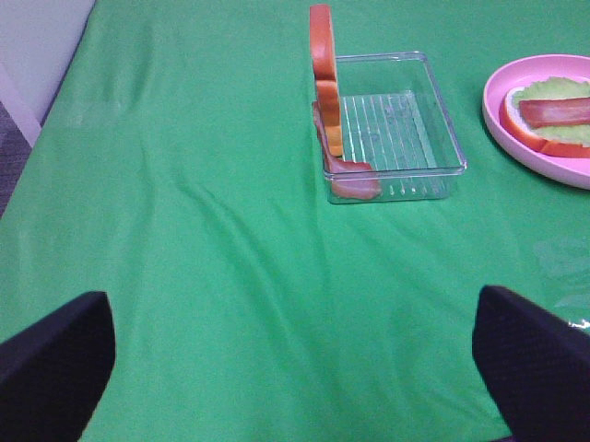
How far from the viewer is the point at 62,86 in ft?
1.955

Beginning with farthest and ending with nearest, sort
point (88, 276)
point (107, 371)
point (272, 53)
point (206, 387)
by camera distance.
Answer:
1. point (272, 53)
2. point (88, 276)
3. point (206, 387)
4. point (107, 371)

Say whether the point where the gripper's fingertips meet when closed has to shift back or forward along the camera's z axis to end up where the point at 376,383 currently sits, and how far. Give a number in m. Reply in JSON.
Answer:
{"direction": "forward", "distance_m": 0.226}

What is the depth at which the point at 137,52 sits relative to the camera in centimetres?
64.1

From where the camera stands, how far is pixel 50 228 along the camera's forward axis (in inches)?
17.68

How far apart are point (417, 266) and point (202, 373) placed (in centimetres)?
20.4

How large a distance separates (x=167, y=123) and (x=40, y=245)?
194 millimetres

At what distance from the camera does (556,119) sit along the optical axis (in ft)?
1.574

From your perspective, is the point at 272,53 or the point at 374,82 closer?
the point at 374,82

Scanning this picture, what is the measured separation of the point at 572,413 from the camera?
0.275ft

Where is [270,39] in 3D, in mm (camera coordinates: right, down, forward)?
(-33, -231, 652)

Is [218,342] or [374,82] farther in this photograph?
[374,82]

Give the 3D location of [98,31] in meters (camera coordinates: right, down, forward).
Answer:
(-0.289, -0.251, 0.681)

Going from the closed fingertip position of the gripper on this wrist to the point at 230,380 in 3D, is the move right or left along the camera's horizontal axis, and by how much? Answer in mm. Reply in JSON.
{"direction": "left", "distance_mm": 48}

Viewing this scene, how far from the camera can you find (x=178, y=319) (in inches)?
15.15

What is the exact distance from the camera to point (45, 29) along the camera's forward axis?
58.7cm

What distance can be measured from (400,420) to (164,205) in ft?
0.954

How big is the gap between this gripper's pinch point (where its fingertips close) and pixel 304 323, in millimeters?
267

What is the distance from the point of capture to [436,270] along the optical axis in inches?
15.96

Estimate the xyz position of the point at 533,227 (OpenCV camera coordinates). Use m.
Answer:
(0.225, 0.025, 0.431)

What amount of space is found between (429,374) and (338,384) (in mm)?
69

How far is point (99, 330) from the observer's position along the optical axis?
0.112 metres

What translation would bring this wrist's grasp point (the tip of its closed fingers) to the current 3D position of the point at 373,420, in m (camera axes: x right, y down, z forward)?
(0.058, 0.127, 0.210)

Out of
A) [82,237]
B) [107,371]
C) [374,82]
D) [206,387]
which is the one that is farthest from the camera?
[374,82]

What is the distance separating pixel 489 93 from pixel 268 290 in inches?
13.45

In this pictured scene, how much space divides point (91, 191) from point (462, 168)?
37.1cm
